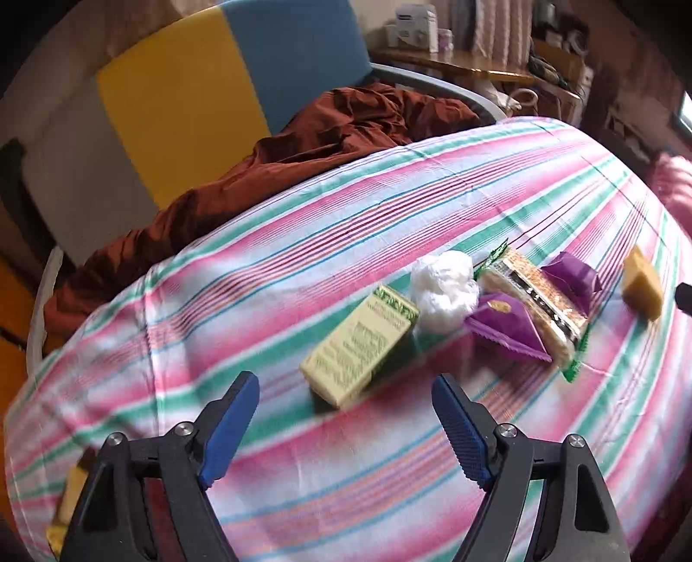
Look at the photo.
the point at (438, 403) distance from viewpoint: 10.0 cm
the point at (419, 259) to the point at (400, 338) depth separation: 5.8 cm
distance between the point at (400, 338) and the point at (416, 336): 3.3 cm
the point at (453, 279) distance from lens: 14.7 cm
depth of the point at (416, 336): 17.2 cm
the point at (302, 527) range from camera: 11.6 cm
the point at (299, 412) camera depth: 15.5 cm
